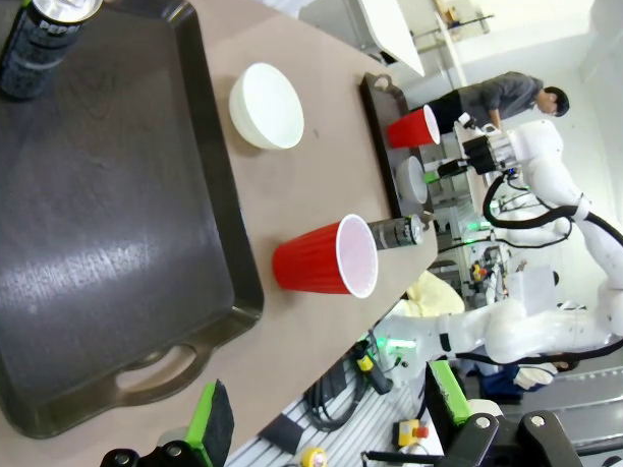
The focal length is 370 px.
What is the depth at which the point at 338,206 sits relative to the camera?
62.2 centimetres

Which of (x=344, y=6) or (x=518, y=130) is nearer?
(x=518, y=130)

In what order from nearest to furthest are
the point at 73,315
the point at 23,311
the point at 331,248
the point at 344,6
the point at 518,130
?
the point at 23,311
the point at 73,315
the point at 331,248
the point at 518,130
the point at 344,6

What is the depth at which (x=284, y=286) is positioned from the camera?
1.502 feet

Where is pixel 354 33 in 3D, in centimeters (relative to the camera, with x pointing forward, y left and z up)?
(110.2, -14.4, 66.8)

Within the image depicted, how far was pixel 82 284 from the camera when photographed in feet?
0.824

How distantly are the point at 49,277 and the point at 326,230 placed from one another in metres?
0.290

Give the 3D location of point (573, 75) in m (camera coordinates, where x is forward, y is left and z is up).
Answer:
(3.656, -3.434, 2.080)

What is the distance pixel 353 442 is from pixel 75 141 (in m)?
0.852

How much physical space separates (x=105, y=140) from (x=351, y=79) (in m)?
0.622

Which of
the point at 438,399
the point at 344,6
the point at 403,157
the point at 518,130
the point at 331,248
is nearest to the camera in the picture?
the point at 438,399

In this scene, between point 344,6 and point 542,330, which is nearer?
point 542,330

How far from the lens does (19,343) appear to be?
0.647 ft

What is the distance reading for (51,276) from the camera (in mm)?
230

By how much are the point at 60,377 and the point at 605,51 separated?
17.158ft

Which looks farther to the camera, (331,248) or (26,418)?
(331,248)

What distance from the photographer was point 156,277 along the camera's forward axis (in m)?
0.312

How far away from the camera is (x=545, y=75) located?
380.0cm

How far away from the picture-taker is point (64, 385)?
0.220m

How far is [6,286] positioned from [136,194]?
0.476 feet

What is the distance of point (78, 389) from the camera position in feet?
0.749

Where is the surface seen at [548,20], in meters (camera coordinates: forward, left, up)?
(3.176, -2.776, 2.508)

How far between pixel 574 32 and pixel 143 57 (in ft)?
15.578
